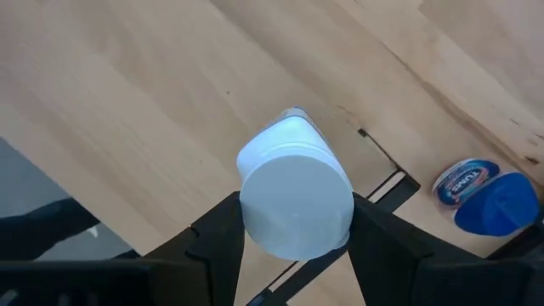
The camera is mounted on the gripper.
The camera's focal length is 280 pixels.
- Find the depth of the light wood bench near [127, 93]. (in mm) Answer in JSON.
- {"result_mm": 200}
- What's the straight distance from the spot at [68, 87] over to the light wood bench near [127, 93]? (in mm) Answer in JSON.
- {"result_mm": 50}
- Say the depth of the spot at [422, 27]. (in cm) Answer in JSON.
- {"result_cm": 29.0}
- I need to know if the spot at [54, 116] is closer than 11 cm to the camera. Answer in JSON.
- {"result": false}
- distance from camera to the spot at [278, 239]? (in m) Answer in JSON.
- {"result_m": 0.096}
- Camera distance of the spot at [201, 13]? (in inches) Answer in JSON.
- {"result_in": 7.0}
